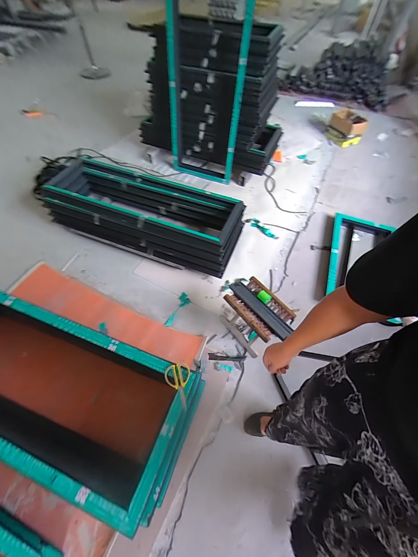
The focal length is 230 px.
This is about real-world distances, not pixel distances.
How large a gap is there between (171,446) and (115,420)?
0.423 m

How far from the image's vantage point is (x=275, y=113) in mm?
2327

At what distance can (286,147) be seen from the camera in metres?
2.464

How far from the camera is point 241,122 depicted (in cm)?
184.8

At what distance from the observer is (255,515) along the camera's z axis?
102.0cm

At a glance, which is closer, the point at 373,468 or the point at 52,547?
the point at 373,468

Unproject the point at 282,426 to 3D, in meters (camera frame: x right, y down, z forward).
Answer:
(0.217, 0.436, 0.676)

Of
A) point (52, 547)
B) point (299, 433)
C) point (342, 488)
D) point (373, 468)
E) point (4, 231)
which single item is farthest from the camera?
point (4, 231)

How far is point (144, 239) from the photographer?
5.353 feet

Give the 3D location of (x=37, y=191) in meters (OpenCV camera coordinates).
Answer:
(-1.562, -0.795, 2.086)

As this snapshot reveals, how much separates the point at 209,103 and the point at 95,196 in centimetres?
125.5

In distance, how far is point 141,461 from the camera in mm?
972

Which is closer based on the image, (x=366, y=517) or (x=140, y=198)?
(x=366, y=517)

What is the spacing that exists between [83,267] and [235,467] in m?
1.596

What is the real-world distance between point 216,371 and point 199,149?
6.652 feet

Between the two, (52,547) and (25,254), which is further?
(25,254)

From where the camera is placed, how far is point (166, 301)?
61.17 inches

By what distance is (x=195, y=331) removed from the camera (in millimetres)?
1438

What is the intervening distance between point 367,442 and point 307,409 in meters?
0.180

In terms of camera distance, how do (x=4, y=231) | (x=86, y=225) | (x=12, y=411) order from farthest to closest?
(x=4, y=231), (x=86, y=225), (x=12, y=411)

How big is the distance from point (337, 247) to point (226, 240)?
89.6 cm

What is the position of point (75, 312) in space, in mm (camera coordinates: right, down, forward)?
(-837, 210, 1437)

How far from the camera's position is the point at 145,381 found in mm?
1171
